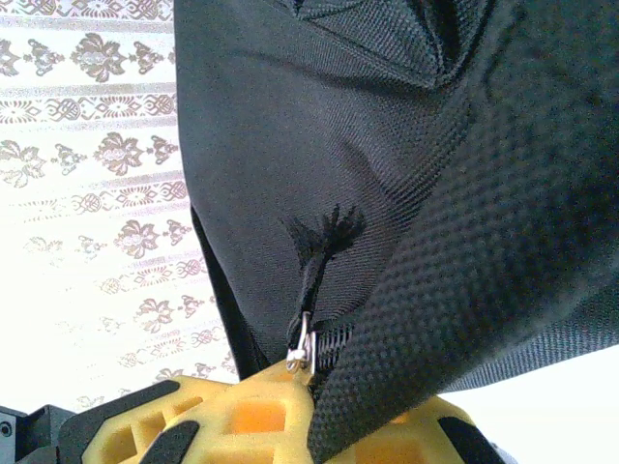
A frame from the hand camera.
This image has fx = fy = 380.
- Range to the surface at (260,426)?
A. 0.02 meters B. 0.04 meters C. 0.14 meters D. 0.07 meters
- D
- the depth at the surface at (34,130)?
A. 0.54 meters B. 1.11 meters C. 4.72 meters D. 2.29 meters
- A
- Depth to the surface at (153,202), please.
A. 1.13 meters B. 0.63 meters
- B
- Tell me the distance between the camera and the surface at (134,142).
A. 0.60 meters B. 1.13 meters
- A
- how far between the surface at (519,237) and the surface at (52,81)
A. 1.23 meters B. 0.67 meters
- B
